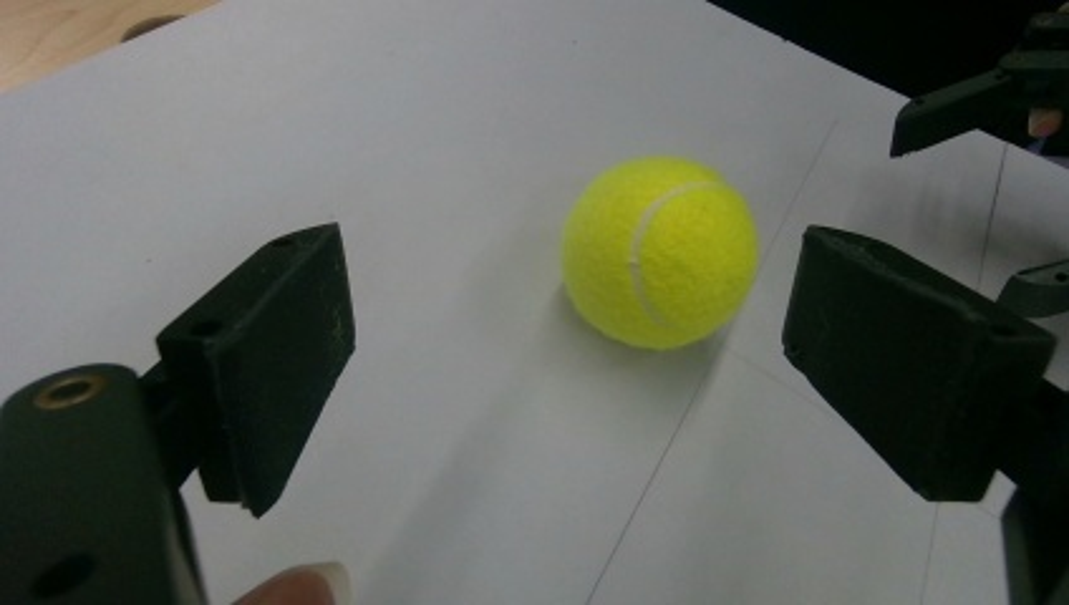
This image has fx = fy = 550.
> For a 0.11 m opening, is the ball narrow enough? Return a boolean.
True
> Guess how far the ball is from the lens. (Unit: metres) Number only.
0.162
